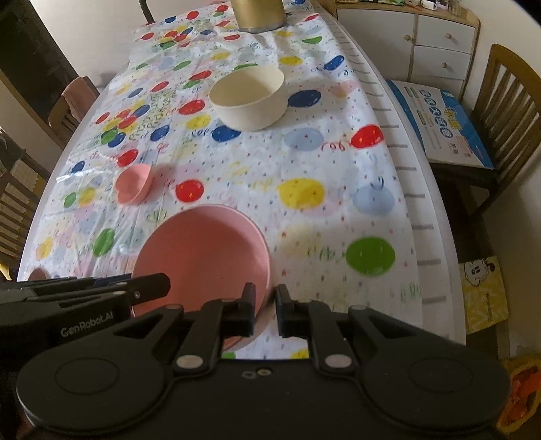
### In this picture, how far from the camera is the spot at pixel <427, 94>? (in mm) No need to be exact. Just the number.
696

### How far away does the spot at pixel <93, 230> sit from the point where this was shot? (in mm) No need to be exact. Just the number.
332

### How far off is the spot at pixel <417, 184> from whoever took this picture? (in mm) No need to be exact. Just the number.
248

### Estimate how far from the lens the spot at pixel <215, 320> is. (in mm) No need to be exact. Just the number.
82

### Okay, the spot at pixel <379, 33> versus the spot at pixel <383, 175>: which one's closer to the camera?
spot at pixel <383, 175>

### Straight-line distance, the spot at pixel <383, 175> to the spot at pixel <93, 230>? (in mm) No need to be exact. Just the number.
414

### Work out how far the spot at pixel <281, 121> is from the camera's viewpoint. (in mm) No need to be exact. Just the number.
337

